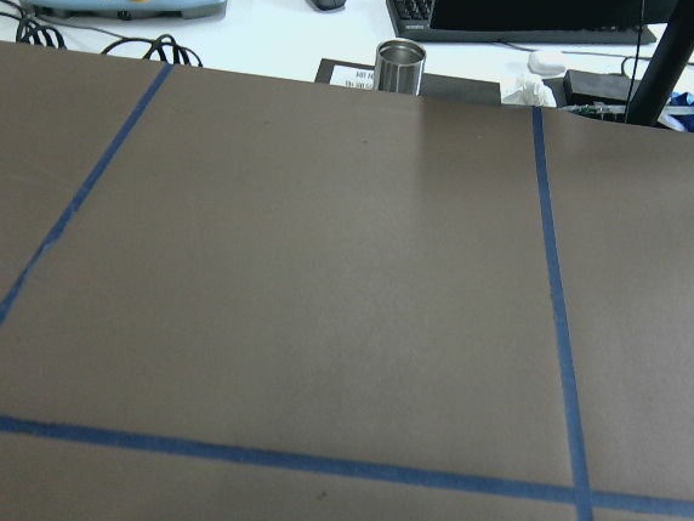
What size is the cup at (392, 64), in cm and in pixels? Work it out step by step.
Actual size: about 5.5 cm
Edge pixels: (375, 62), (423, 68)
Size in pixels = sqrt((423 - 375)^2 + (68 - 62)^2) = 48 px
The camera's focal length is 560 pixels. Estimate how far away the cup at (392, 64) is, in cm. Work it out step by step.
Depth = focal length * actual size / size in pixels = 560 * 5.5 / 48 = 64.2 cm
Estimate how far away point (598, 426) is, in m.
0.38
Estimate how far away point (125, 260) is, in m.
0.43
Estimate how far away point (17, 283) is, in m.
0.41
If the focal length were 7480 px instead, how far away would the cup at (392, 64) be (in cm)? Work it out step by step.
Depth = focal length * actual size / size in pixels = 7480 * 5.5 / 48 = 857.1 cm
